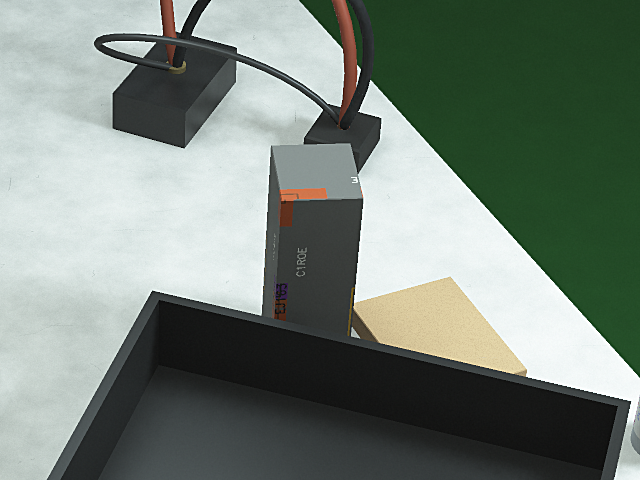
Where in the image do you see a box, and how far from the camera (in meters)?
(312,236), 1.534 meters

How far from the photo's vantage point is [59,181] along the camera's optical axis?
1.819 metres

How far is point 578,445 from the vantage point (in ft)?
5.071

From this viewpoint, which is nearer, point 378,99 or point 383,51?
point 378,99

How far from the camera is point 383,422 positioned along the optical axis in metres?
1.583

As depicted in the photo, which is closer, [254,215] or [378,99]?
[254,215]

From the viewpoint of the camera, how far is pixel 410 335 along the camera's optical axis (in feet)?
5.392

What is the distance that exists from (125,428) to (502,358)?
32.4 cm

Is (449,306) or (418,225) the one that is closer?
(449,306)

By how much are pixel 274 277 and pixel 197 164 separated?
0.311 metres

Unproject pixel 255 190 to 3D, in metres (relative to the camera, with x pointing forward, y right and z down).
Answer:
(1.826, -0.061, -0.047)

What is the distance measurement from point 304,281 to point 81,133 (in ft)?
1.353

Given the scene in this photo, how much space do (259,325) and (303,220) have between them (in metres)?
0.101

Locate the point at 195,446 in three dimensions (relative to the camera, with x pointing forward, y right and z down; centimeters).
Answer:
(154.8, -10.0, 16.6)

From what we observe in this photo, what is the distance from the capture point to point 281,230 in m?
1.526

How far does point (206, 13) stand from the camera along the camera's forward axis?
2069mm

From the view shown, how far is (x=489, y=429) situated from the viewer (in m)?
1.562

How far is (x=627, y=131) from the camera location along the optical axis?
130.32 inches
